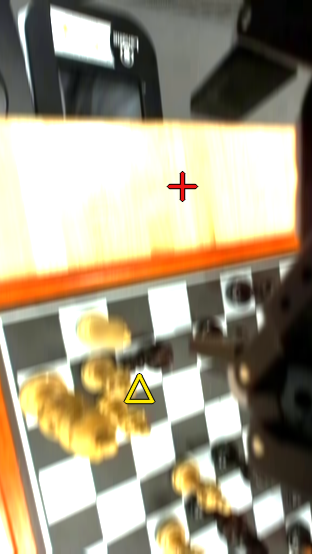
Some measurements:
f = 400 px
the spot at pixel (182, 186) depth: 0.39 metres
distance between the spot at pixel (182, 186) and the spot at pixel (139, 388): 0.20 metres
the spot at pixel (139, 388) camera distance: 0.34 metres
